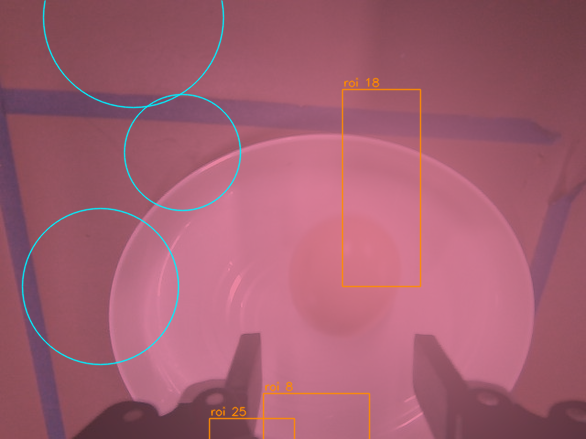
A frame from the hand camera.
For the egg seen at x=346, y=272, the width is 5.0 cm.
